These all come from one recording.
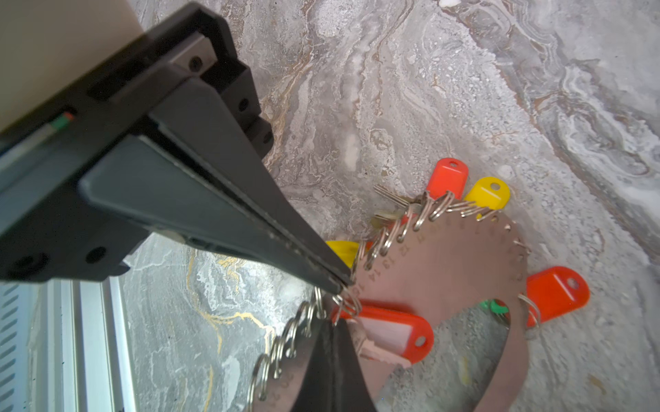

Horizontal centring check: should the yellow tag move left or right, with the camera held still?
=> Left
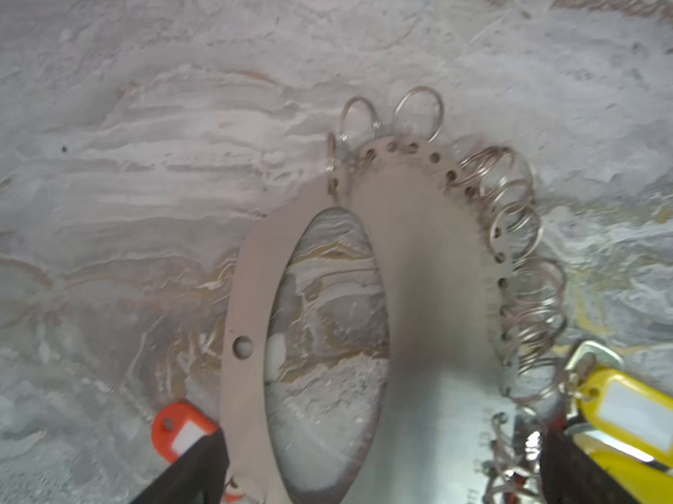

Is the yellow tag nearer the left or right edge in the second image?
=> Right
